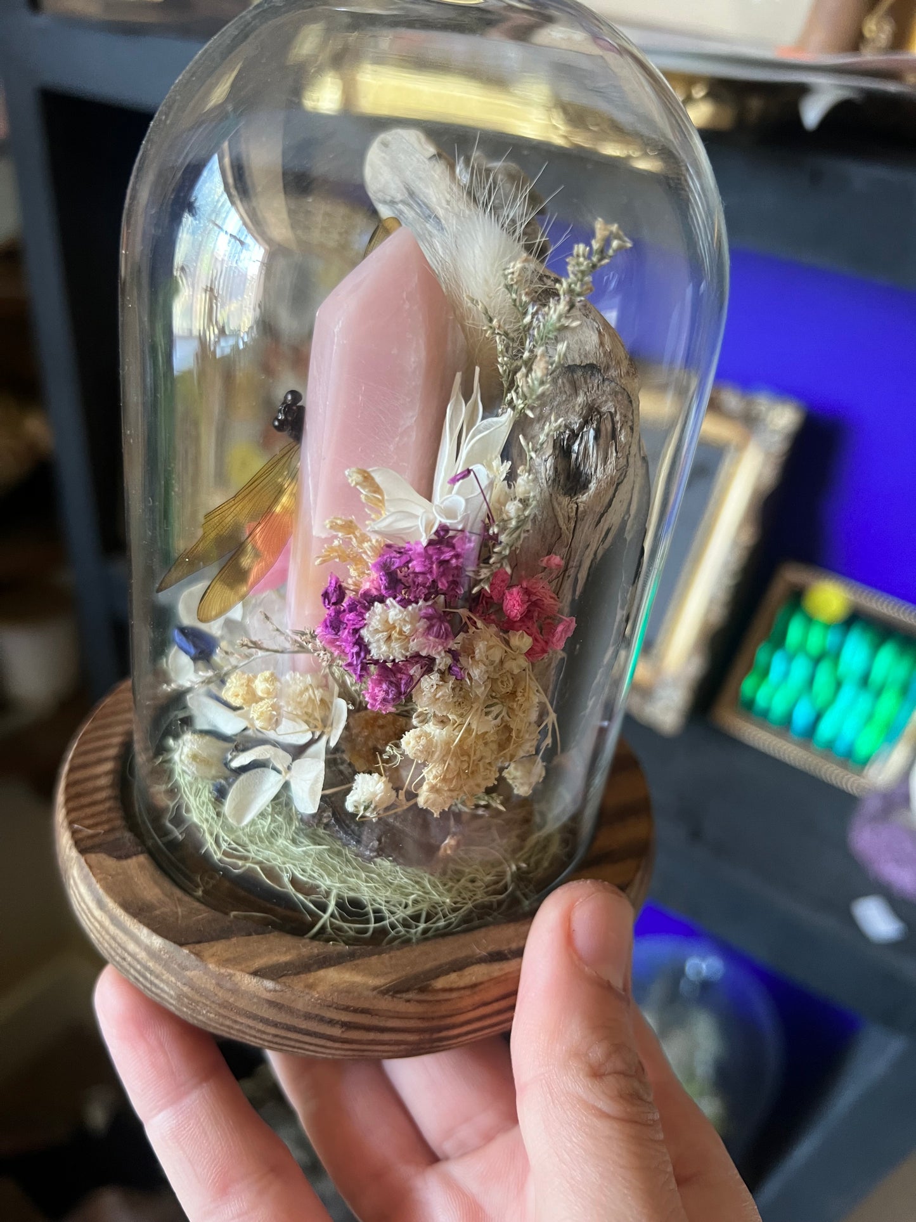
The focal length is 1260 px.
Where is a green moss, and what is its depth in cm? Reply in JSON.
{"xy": [359, 879], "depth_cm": 22.2}
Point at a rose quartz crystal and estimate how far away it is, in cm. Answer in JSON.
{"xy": [371, 397], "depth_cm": 20.5}
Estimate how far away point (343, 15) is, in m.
0.222
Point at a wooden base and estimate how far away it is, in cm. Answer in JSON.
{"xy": [280, 962], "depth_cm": 20.9}
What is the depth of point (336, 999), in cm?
20.5
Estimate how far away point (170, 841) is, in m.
0.235
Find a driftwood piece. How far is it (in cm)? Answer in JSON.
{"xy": [577, 389], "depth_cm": 20.5}
